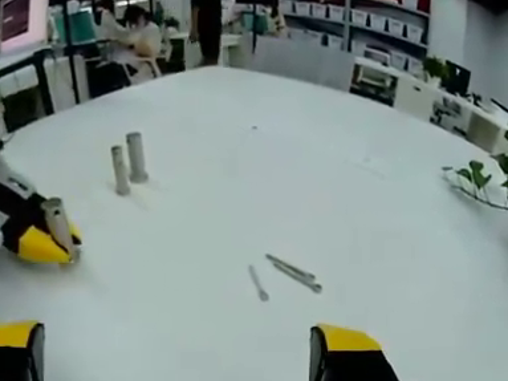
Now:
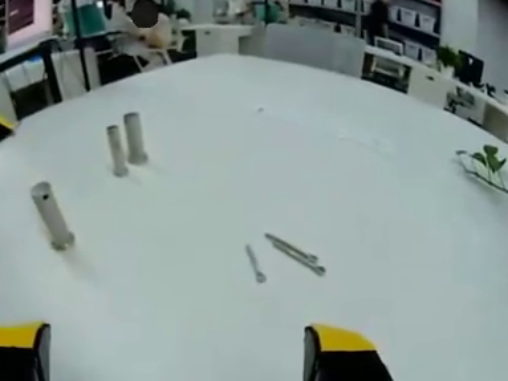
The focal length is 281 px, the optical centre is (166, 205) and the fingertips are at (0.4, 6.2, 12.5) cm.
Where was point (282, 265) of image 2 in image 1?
[282, 284]
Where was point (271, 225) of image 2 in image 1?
[269, 244]
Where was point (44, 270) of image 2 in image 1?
[50, 285]
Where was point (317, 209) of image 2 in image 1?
[313, 228]
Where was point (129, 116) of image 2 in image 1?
[131, 135]
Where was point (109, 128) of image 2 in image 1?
[113, 148]
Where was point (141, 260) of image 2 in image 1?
[148, 279]
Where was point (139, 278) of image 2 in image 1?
[148, 296]
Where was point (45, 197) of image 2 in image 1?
[56, 212]
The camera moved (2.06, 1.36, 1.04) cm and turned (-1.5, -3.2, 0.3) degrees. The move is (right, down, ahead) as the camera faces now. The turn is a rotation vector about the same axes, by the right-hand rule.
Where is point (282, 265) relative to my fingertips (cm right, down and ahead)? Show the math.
In image 1: (282, 284)
Lens distortion: too large to triangulate
Depth ~ 20.9 cm
Right of the camera ~ 9.3 cm
Down from the camera ~ 4.9 cm
Offset = (right, down, depth) - fingertips = (9.3, 4.9, 20.9) - (0.4, 6.2, 12.5) = (8.9, -1.3, 8.4) cm
If I closed now, would that point be between the fingertips? no
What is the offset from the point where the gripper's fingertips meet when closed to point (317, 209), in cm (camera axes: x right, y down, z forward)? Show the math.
In image 1: (313, 228)
Lens distortion: significant, but it mostly cancels in the depth
With the camera's turn undone = (313, 228) rotated by (1.5, 3.2, -0.3) degrees = (333, 220)
Disparity in x = 333 - 317 = 16 px
Pixels from centre = 333 - 166 = 167 px
Depth = (focal length * move right - pixels from centre * move ahead) / disparity = (281 * 2.06 - 167 * 1.04) / 16 = (578.86 - 173.68) / 16 = 405.18 / 16 = 25.3 cm
Right of the camera ~ 15.1 cm
Down from the camera ~ 0.4 cm
Offset = (right, down, depth) - fingertips = (15.1, 0.4, 25.3) - (0.4, 6.2, 12.5) = (14.7, -5.8, 12.8) cm
If I closed now, would that point be between the fingertips? no
